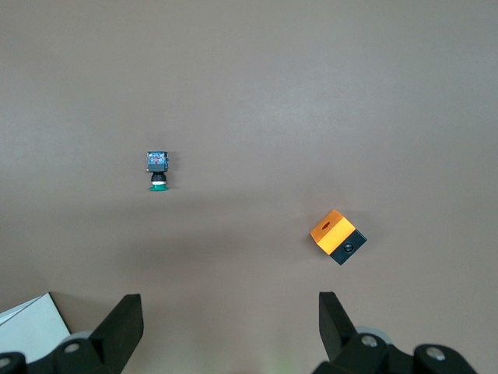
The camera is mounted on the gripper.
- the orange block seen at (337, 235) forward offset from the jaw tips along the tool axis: 15.3 in
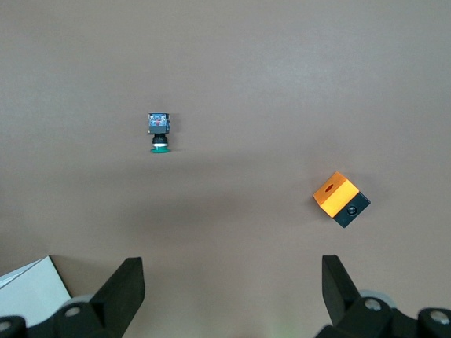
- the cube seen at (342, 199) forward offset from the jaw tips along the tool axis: 15.2 in
